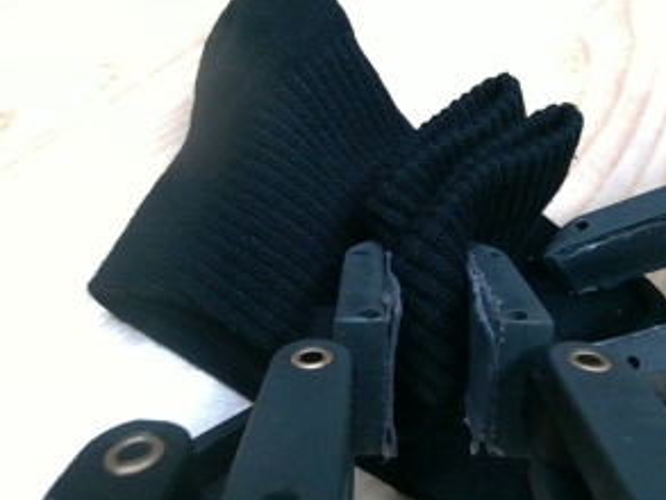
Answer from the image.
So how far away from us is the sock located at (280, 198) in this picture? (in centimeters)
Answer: 9.8 cm
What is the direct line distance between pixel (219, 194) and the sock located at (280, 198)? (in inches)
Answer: 0.5 in
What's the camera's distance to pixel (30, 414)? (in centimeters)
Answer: 10.9 cm
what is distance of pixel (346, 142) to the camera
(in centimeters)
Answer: 10.7 cm
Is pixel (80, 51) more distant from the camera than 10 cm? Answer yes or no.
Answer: Yes
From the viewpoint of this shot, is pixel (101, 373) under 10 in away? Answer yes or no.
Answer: Yes
